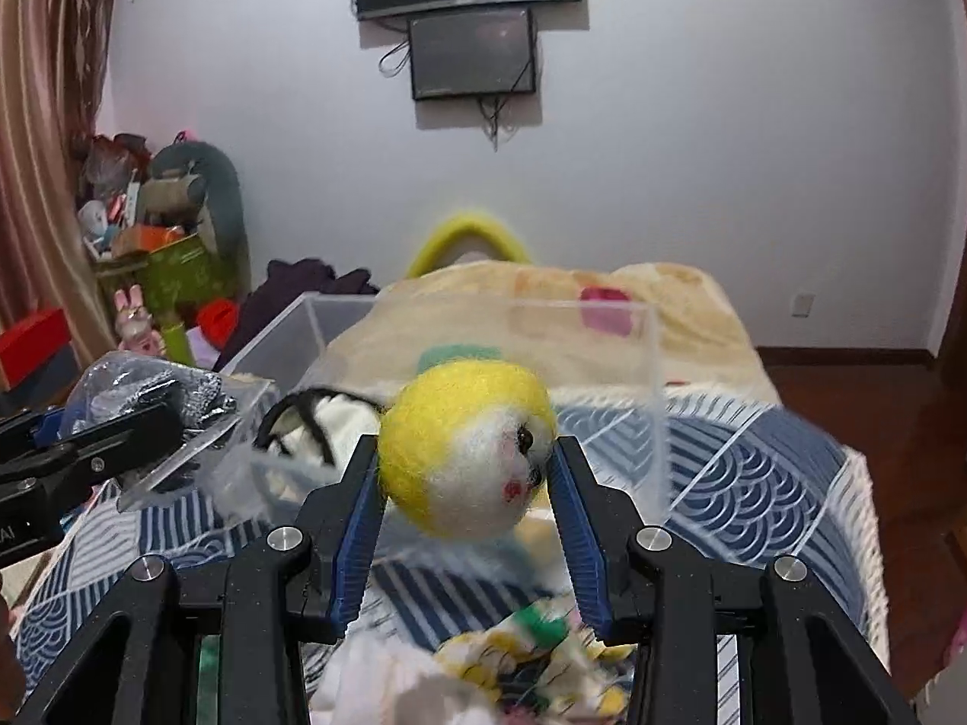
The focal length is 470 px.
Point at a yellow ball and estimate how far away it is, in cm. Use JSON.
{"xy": [467, 434], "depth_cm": 10.1}
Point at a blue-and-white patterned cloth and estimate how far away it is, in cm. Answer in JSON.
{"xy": [763, 485], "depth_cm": 21.2}
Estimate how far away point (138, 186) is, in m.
1.459
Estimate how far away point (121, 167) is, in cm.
146.7
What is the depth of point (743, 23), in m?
1.087
